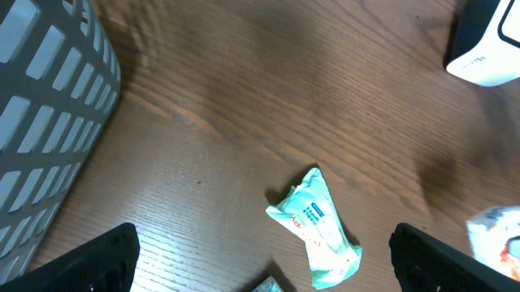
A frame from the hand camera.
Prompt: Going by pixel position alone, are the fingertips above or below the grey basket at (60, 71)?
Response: The fingertips appear below the grey basket at (60, 71) in the photo.

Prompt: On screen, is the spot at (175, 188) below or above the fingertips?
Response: The spot at (175, 188) appears above the fingertips in the picture.

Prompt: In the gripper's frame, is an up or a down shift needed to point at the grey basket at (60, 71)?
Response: To aim directly at the grey basket at (60, 71), the end effector must shift, in its own frame, up.

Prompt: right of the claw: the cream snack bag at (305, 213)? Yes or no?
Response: Yes.

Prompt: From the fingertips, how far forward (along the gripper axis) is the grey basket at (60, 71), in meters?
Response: That'd be 0.066 meters.

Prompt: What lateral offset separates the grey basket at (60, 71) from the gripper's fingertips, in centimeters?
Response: Something like 10.3 centimeters to the left.

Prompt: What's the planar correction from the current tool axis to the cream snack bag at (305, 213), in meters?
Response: In the gripper frame, pointing the fingers straight at the cream snack bag at (305, 213) calls for a shift of 0.046 meters to the right and 0.112 meters down.

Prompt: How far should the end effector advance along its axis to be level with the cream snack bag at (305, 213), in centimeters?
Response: The cream snack bag at (305, 213) is 14.6 centimeters ahead.

